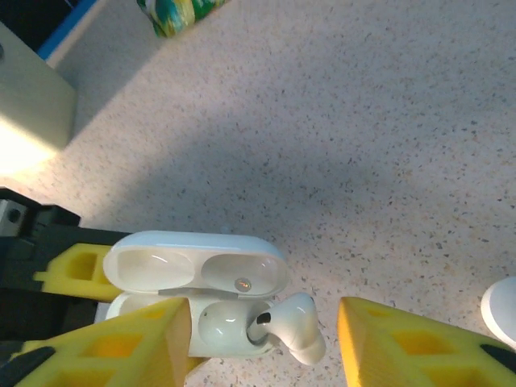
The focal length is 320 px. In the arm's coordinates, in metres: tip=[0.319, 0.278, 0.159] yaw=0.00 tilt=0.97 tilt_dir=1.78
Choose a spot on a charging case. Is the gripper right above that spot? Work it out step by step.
Charging case: at (197, 282)
Where the gripper would land: (274, 318)
Error right in the image ≈ -0.024 m
Error up in the image ≈ 0.011 m
Image right, in the arm's axes = (cos(yaw), sin(yaw)) = (cos(0.00), sin(0.00)) = (1.000, 0.000)
Image up, in the arm's axes = (-sin(yaw), cos(yaw)) = (0.000, 1.000)
Move = error right × image right + error up × image up = -0.024 × (1.000, 0.000) + 0.011 × (0.000, 1.000) = (-0.024, 0.011) m
Goal = tip + move = (0.319, 0.278) + (-0.024, 0.011) = (0.295, 0.289) m
Distance to move = √((-0.024)² + 0.011²) = 0.026 m
Lined up (within 0.02 m)? 0.026 ≥ 0.02, so no
